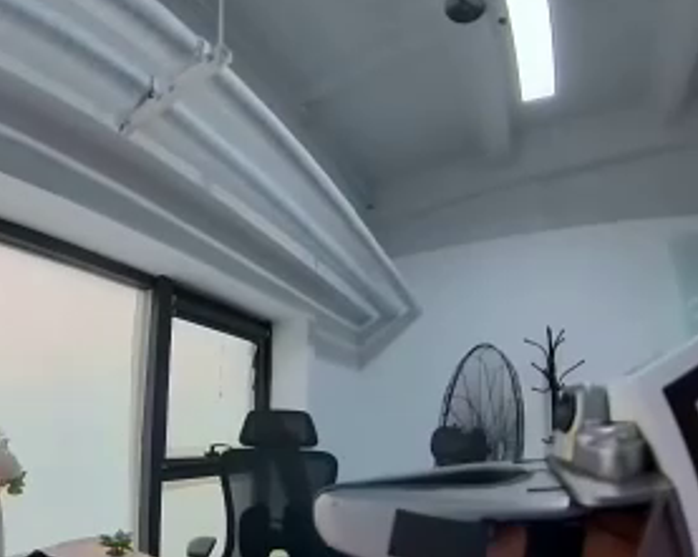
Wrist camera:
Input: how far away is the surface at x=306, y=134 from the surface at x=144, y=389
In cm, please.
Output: 210.3
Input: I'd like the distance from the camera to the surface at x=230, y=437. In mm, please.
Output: 1922
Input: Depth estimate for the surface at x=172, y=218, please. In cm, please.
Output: 144.5
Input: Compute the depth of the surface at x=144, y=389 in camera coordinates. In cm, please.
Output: 142.7
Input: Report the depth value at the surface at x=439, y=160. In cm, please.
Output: 353.1
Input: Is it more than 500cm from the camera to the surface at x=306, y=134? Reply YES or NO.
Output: NO
